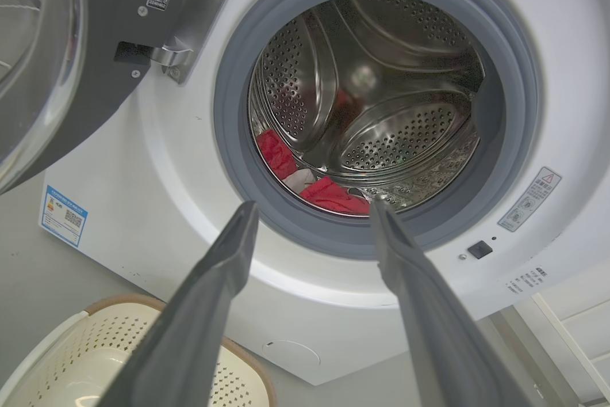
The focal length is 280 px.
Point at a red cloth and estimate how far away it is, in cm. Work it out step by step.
Pixel: (276, 154)
Edge pixels: (263, 133), (290, 174)
Size in the image = √((290 − 263)² + (174 − 133)²) = 49 px
Real size ≈ 10.2 cm
Distance from the camera = focal length × real size ÷ size in the image = 280 × 10.2 ÷ 49 = 58.3 cm
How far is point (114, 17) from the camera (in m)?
0.198
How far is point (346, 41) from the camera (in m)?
0.598
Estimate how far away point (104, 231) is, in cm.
43.0
